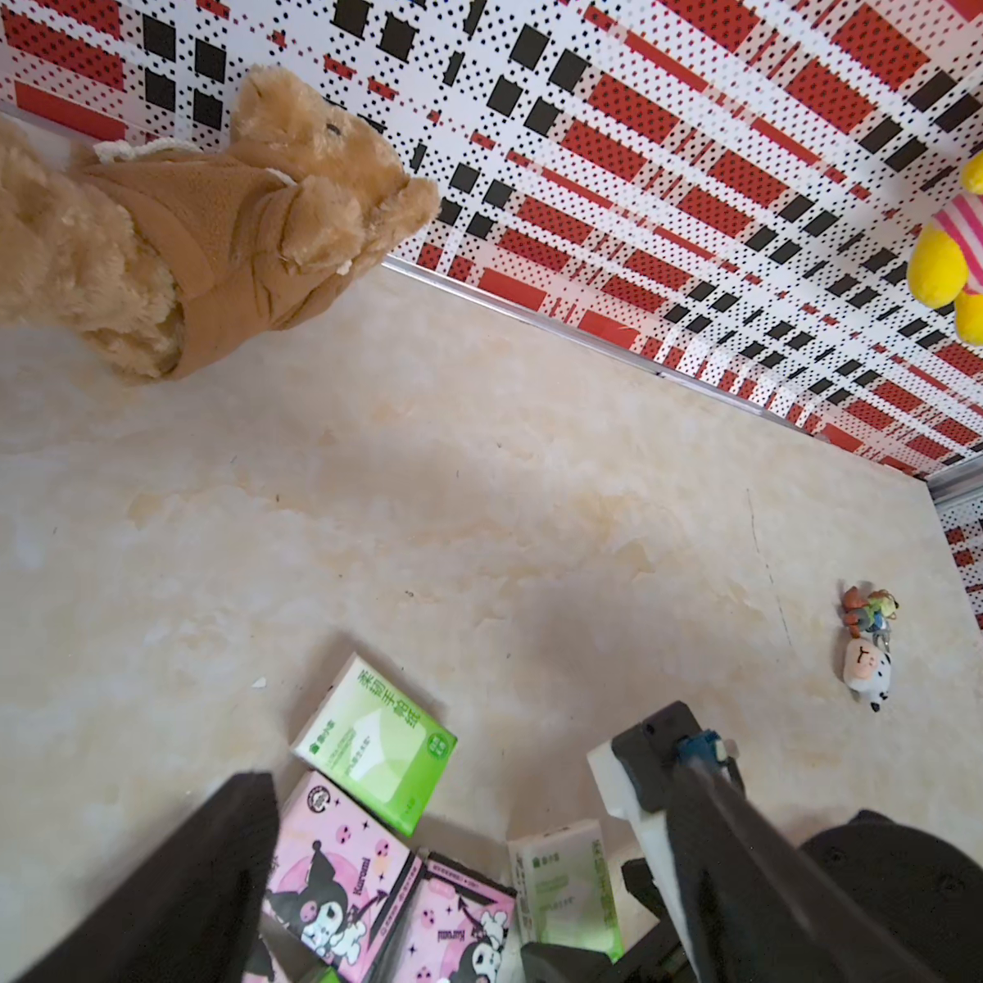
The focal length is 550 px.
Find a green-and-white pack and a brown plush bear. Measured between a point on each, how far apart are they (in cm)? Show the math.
Green-and-white pack: pixel (373, 742), depth ≈ 28.6 cm
Brown plush bear: pixel (176, 251), depth ≈ 26.3 cm
Difference across the image ≈ 24.7 cm
Depth difference = 28.6 − 26.3 = 2.3 cm
Distance = √(difference across the image² + depth difference²) = √(24.7² + 2.3²) = 24.8 cm
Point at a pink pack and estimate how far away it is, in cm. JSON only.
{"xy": [345, 872], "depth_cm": 26.0}
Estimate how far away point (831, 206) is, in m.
0.462
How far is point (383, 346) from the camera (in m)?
0.430
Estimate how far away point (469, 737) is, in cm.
33.7
